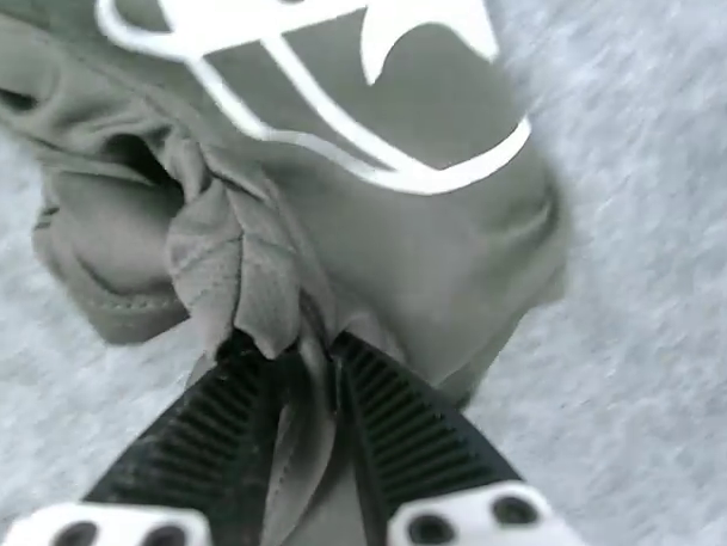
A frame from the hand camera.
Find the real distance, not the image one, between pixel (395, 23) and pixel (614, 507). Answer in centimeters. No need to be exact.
about 20 cm
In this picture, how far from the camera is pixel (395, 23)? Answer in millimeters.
about 140 mm
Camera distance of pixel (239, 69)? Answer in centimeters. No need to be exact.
about 14 cm
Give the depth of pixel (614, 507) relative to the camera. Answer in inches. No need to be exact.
about 9 in
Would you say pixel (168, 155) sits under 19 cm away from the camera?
yes
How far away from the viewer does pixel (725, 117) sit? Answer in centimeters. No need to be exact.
about 16 cm
